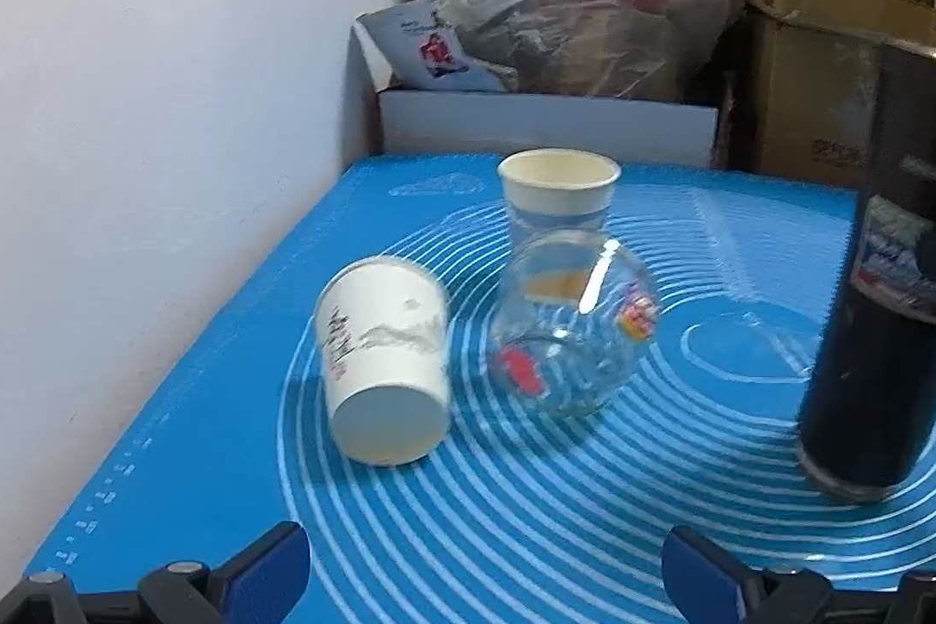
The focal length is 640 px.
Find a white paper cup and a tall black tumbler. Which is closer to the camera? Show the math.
White paper cup: pixel (384, 370), depth ≈ 26.3 cm
Tall black tumbler: pixel (901, 301), depth ≈ 20.3 cm
Compare the depths: 20.3 < 26.3
Answer: tall black tumbler
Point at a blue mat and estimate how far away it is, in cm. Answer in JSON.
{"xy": [660, 508], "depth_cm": 26.7}
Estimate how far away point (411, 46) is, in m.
0.60
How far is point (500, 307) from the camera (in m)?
0.30
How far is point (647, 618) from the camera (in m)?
0.22
